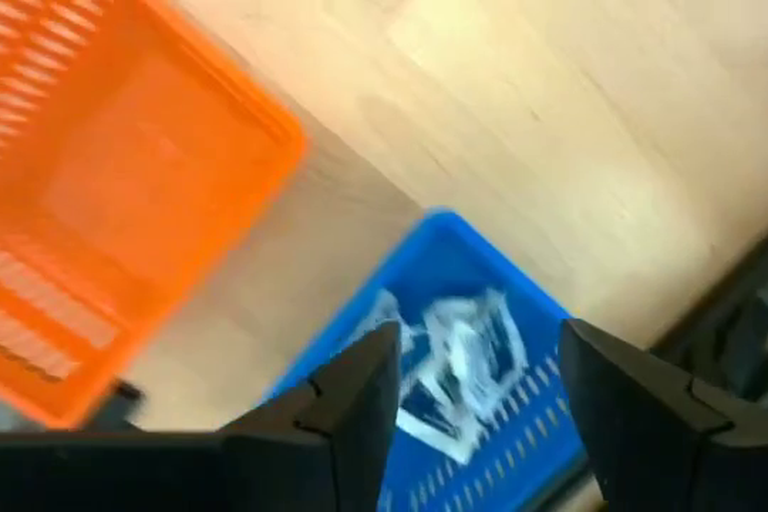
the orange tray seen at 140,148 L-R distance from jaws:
14 centimetres left
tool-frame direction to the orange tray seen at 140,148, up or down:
up
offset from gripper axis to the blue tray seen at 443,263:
1 centimetre left and 3 centimetres down
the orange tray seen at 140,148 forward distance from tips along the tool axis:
11 centimetres
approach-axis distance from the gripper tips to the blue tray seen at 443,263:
12 centimetres
